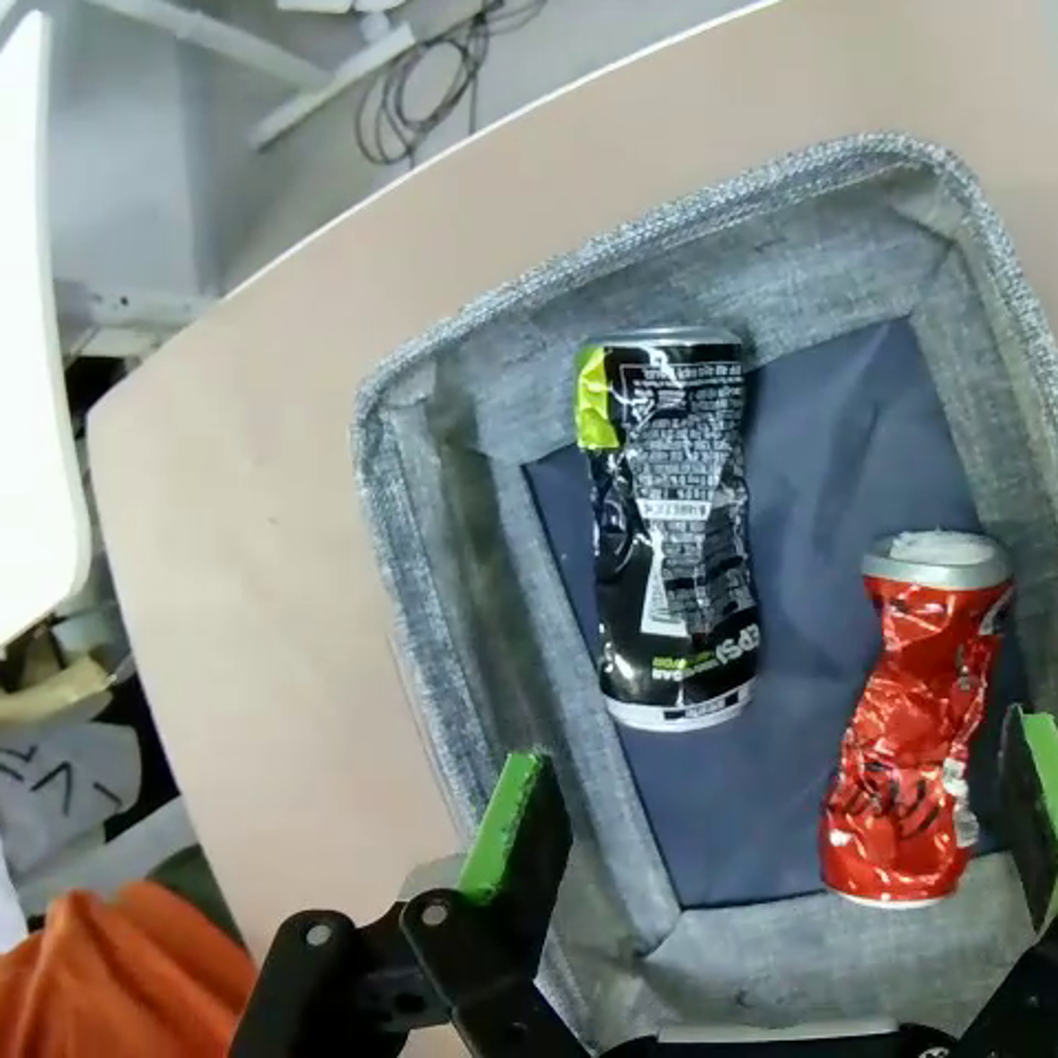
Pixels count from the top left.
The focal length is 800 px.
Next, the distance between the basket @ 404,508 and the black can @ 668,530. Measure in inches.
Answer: about 4 inches
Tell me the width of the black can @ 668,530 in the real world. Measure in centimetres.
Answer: about 5 centimetres
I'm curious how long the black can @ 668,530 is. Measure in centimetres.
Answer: about 13 centimetres
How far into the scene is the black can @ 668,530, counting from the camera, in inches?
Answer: about 10 inches
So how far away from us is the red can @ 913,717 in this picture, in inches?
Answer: about 10 inches
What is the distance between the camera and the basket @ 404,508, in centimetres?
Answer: about 28 centimetres
